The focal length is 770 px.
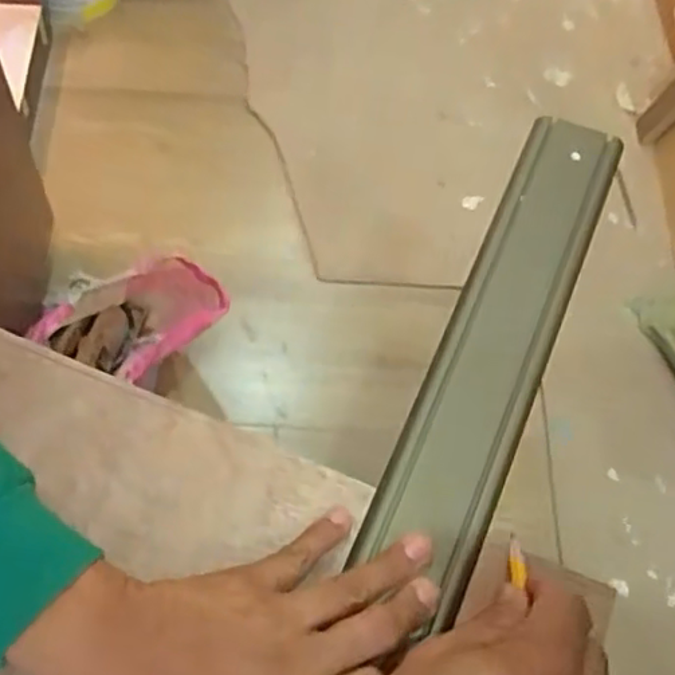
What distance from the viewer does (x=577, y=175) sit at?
0.542 m

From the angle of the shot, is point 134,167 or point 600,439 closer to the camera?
point 600,439

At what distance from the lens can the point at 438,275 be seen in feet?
3.844

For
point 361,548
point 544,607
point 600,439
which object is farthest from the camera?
point 600,439

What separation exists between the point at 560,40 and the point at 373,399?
2.443 ft

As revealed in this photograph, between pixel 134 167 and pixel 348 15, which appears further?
pixel 348 15

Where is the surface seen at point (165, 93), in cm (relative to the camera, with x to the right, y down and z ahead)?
(-29.1, -40.5, 129.3)

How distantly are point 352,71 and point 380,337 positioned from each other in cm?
49.4

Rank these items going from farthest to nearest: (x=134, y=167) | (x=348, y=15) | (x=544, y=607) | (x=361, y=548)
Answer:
(x=348, y=15) → (x=134, y=167) → (x=361, y=548) → (x=544, y=607)

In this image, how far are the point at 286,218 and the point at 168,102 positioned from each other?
0.977 feet

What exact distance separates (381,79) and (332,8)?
0.194m

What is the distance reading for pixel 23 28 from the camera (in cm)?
127.1

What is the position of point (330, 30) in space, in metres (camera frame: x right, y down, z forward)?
(-0.018, -0.536, 1.401)

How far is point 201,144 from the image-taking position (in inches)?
49.28

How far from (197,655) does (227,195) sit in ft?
3.202

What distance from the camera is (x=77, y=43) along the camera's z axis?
1.319 metres

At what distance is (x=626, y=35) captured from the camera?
4.677ft

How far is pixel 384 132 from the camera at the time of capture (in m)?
1.285

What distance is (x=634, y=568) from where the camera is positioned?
1.017 m

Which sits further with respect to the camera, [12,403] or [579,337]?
[579,337]

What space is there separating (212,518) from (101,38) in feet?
3.770

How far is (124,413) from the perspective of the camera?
437 millimetres

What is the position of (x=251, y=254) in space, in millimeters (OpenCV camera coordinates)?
(-133, -123, 1162)
